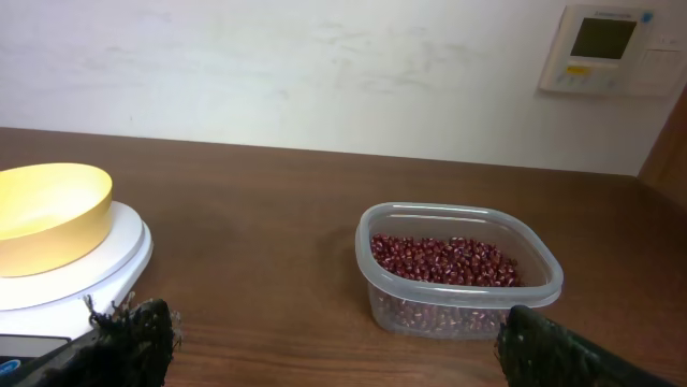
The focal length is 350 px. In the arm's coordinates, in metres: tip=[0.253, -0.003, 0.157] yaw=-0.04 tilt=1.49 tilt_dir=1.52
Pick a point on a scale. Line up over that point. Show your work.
Scale: at (44, 311)
Going straight down, the gripper lands: below the image
Offset right in the image ~ -0.217 m
Offset up in the image ~ 0.118 m
Image right, in the arm's axes = (cos(yaw), sin(yaw)) = (cos(-0.04), sin(-0.04)) = (0.999, -0.040)
Image up, in the arm's axes = (-sin(yaw), cos(yaw)) = (0.040, 0.999)
Move = offset right * image right + offset up * image up = -0.217 * (0.999, -0.040) + 0.118 * (0.040, 0.999) = (-0.212, 0.127) m
Goal = tip + move = (0.253, -0.003) + (-0.212, 0.127) = (0.041, 0.124) m
Distance to move = sqrt((-0.212)**2 + 0.127**2) = 0.247 m
Lined up before moving (within 0.02 m)? 0.247 >= 0.02, so no
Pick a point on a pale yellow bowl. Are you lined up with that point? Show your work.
Pale yellow bowl: at (56, 195)
Going straight down, the gripper lands: below the image
Offset right in the image ~ -0.269 m
Offset up in the image ~ 0.222 m
Image right, in the arm's axes = (cos(yaw), sin(yaw)) = (cos(-0.04), sin(-0.04)) = (0.999, -0.040)
Image up, in the arm's axes = (-sin(yaw), cos(yaw)) = (0.040, 0.999)
Move = offset right * image right + offset up * image up = -0.269 * (0.999, -0.040) + 0.222 * (0.040, 0.999) = (-0.260, 0.233) m
Goal = tip + move = (0.253, -0.003) + (-0.260, 0.233) = (-0.007, 0.230) m
Distance to move = sqrt((-0.260)**2 + 0.233**2) = 0.349 m
Lined up (within 0.02 m)? 0.349 >= 0.02, so no
